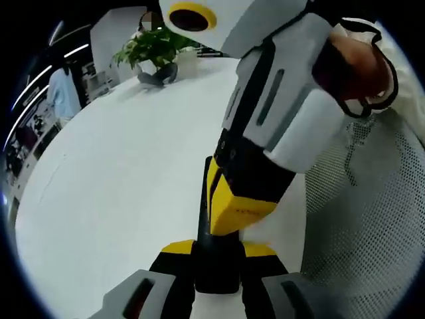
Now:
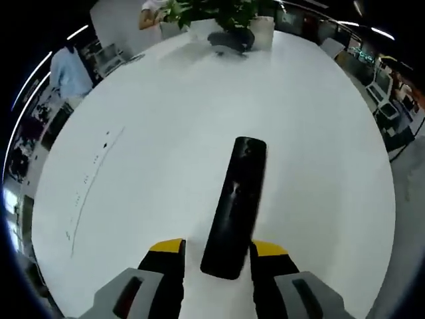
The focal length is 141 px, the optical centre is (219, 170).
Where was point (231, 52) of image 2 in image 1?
[153, 87]
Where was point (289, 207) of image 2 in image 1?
[106, 179]
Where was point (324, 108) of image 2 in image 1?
[192, 110]
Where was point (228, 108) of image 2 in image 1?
[116, 128]
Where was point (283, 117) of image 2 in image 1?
[140, 127]
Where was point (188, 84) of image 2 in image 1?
[111, 115]
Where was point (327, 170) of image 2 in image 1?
[147, 155]
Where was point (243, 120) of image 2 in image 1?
[116, 134]
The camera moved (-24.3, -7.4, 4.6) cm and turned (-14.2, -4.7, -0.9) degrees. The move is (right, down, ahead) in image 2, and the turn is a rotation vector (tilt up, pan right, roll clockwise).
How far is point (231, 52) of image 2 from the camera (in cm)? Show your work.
Same point in image 1: (153, 87)
Lens distortion: too large to triangulate
Depth ≈ 28.3 cm
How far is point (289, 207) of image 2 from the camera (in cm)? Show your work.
Same point in image 1: (106, 179)
Lens distortion: too large to triangulate
Depth ≈ 13.8 cm
